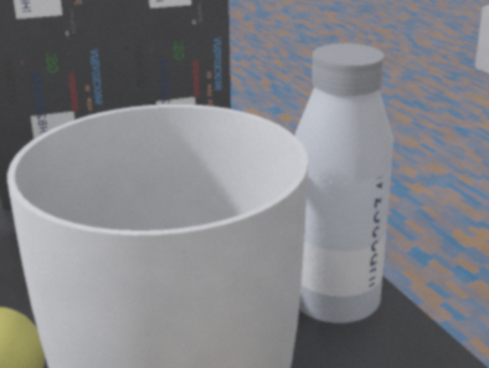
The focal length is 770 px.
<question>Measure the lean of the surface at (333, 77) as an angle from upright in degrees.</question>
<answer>About 0 degrees.</answer>
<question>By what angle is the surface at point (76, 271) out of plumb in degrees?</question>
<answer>About 1 degree.</answer>
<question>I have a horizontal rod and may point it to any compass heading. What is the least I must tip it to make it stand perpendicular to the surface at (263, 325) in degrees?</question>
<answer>About 2 degrees.</answer>
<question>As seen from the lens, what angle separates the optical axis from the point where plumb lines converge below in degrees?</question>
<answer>About 63 degrees.</answer>
